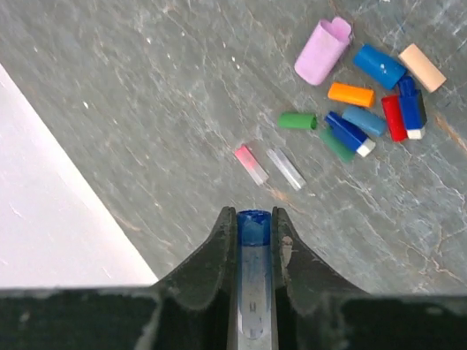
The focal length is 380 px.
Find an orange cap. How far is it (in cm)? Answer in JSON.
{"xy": [345, 94], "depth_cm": 26.5}
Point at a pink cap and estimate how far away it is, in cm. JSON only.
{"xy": [327, 43], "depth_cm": 24.4}
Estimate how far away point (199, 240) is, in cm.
50.3
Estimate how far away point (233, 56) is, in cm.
31.4
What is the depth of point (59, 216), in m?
0.598
